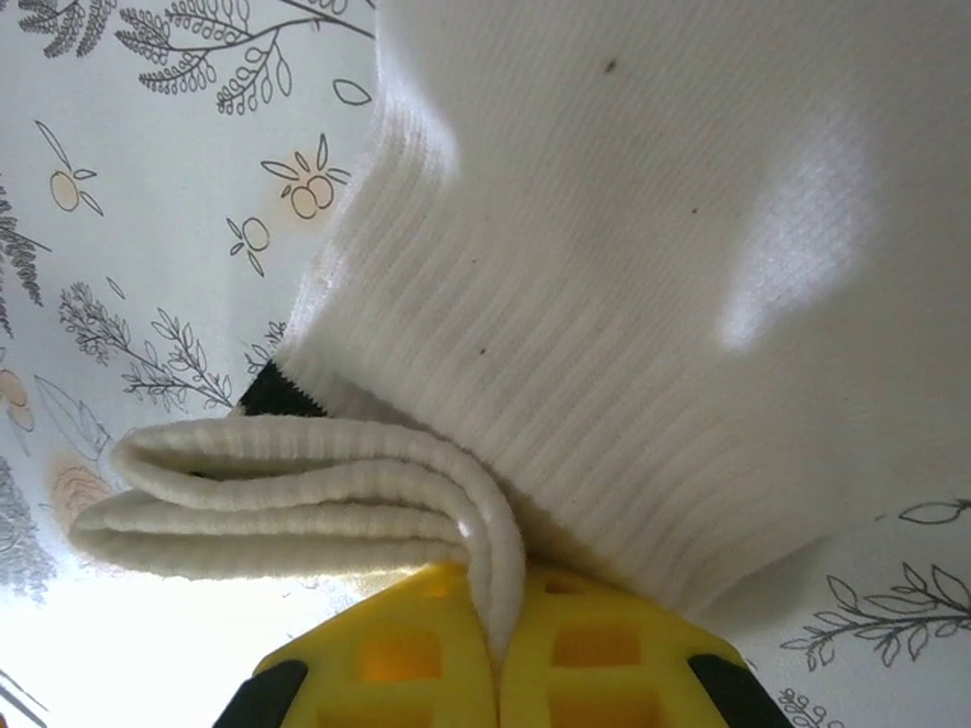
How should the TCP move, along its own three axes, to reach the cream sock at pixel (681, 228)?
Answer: Approximately 2.0 centimetres to the right, 5.7 centimetres up and 0.3 centimetres back.
